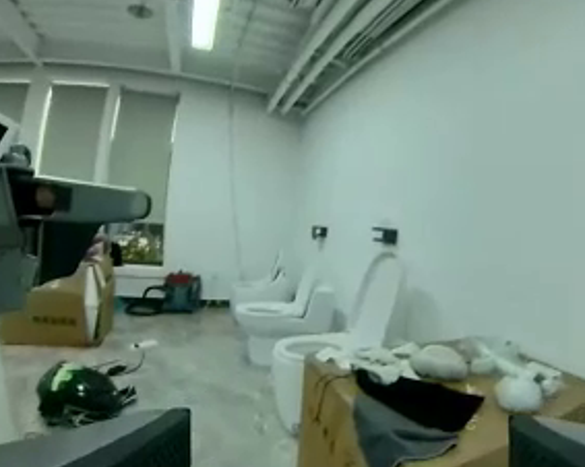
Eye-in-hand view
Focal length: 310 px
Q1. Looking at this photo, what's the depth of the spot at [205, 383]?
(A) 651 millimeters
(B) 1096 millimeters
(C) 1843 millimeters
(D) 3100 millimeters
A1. C

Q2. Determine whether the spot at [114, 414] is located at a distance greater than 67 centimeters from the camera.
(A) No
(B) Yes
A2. B

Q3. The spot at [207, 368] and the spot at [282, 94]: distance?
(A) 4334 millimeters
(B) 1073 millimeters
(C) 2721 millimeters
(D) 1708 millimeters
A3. C

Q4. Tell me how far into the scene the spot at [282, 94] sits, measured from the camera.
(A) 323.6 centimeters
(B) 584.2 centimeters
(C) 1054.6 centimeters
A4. A

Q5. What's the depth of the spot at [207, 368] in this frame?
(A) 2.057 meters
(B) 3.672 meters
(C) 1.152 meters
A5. A

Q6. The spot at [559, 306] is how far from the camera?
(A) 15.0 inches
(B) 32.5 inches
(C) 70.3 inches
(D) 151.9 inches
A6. B

